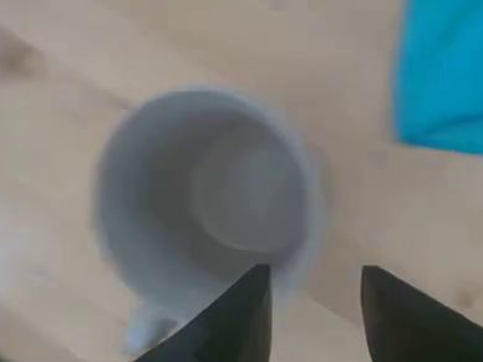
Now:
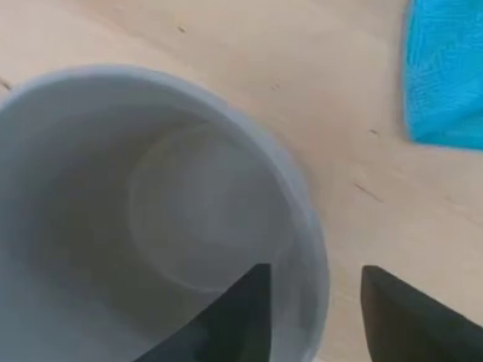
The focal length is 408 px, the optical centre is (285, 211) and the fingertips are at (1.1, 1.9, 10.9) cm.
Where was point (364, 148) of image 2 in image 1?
[364, 143]
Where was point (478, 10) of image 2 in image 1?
[446, 48]
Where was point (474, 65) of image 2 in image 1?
[443, 88]
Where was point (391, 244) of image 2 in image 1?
[383, 217]
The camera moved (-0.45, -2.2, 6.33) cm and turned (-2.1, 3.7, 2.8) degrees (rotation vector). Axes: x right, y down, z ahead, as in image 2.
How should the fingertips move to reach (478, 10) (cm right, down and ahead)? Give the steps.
Same point in image 1: (446, 48)
Lens distortion: small
Corrected for the turn = (446, 48) rotated by (2.1, -3.7, -2.8) degrees = (410, 27)
Parallax in x = 410 - 478 = -68 px
Pixels from centre = 410 - 285 = 125 px
Depth = (focal length · move right - pixels from centre · move ahead) / parallax = (408 · (-0.45) - 125 · 6.33) / (-68) = (-183.6 - 791.25) / (-68) = -974.85 / (-68) = 14.3 cm
Right of the camera = (x - centre x) · depth / focal length = (478 - 285) · 14.3 / 408 = 6.8 cm
Down from the camera = (y - centre y) · depth / focal length = (10 - 211) · 14.3 / 408 = -7.0 cm
Offset = (right, down, depth) - fingertips = (6.8, -7.0, 14.3) - (1.1, 1.9, 10.9) = (5.7, -8.9, 3.4) cm
If I closed now, would that point be between the fingertips? no
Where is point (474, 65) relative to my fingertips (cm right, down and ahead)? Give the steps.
Same point in image 1: (443, 88)
Lens distortion: small
Corrected for the turn = (443, 88) rotated by (2.1, -3.7, -2.8) degrees = (409, 68)
Parallax in x = 409 - 474 = -65 px
Pixels from centre = 409 - 285 = 124 px
Depth = (focal length · move right - pixels from centre · move ahead) / parallax = (408 · (-0.45) - 124 · 6.33) / (-65) = (-183.6 - 784.92) / (-65) = -968.52 / (-65) = 14.9 cm
Right of the camera = (x - centre x) · depth / focal length = (474 - 285) · 14.9 / 408 = 6.9 cm
Down from the camera = (y - centre y) · depth / focal length = (65 - 211) · 14.9 / 408 = -5.3 cm
Offset = (right, down, depth) - fingertips = (6.9, -5.3, 14.9) - (1.1, 1.9, 10.9) = (5.8, -7.2, 4.0) cm
If I closed now, would that point be between the fingertips? no
